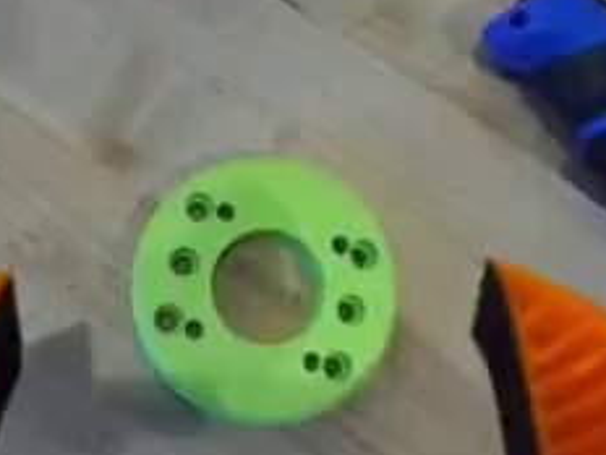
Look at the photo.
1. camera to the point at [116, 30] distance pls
It's about 340 mm away.
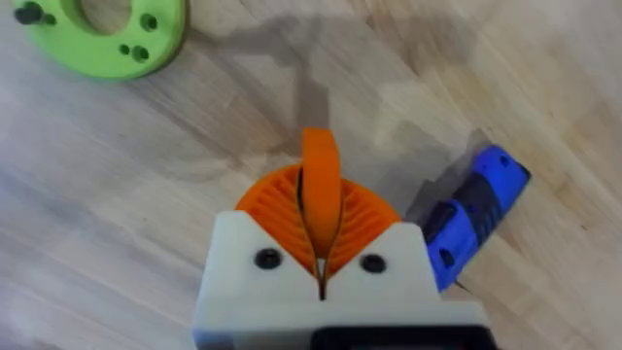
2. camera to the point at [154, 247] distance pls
It's about 278 mm away.
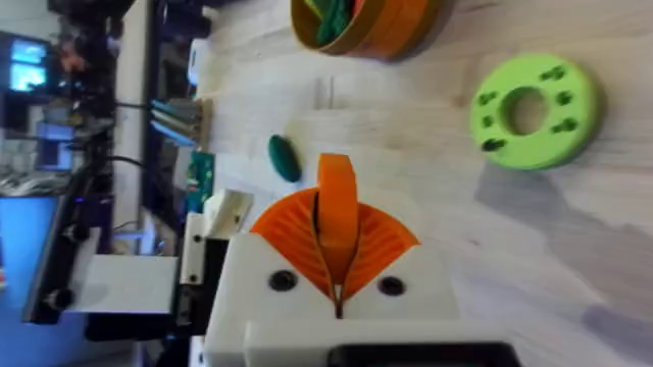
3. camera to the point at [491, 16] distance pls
It's about 330 mm away.
